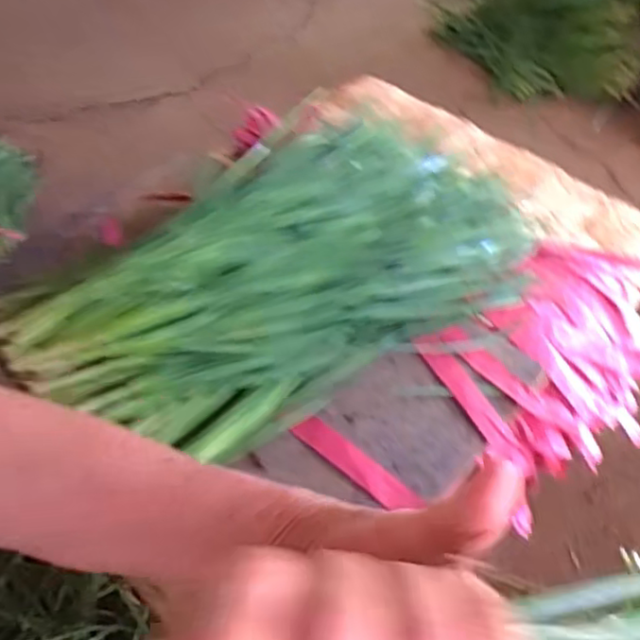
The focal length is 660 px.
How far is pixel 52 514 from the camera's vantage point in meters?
0.295

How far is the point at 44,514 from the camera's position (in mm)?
295

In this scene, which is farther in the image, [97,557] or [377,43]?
[377,43]

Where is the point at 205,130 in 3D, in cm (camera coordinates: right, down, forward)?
(-21.0, -34.8, 121.6)

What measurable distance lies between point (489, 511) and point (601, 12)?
1274 millimetres

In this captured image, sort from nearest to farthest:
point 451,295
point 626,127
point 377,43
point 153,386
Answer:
1. point 153,386
2. point 451,295
3. point 626,127
4. point 377,43

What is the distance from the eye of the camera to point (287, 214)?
530 mm

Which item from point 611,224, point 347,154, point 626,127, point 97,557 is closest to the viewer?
point 97,557

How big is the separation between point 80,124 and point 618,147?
3.296 ft

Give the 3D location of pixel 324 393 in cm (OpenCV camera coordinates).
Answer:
(0.4, 5.4, 48.3)

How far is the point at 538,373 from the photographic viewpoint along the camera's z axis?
513mm

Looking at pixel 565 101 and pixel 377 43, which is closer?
pixel 565 101

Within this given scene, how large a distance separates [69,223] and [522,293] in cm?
41.6

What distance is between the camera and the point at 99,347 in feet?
1.421

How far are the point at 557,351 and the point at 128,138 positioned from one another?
964 mm

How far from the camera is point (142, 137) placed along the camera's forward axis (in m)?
1.238

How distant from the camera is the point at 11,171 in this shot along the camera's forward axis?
1093 millimetres

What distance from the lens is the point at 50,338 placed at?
1.433 feet

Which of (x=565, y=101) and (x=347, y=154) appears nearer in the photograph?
(x=347, y=154)

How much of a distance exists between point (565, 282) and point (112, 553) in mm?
456

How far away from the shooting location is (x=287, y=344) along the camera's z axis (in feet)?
1.545

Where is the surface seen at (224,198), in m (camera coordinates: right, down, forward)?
(-0.077, -0.098, 0.532)

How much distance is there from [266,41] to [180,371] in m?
1.266
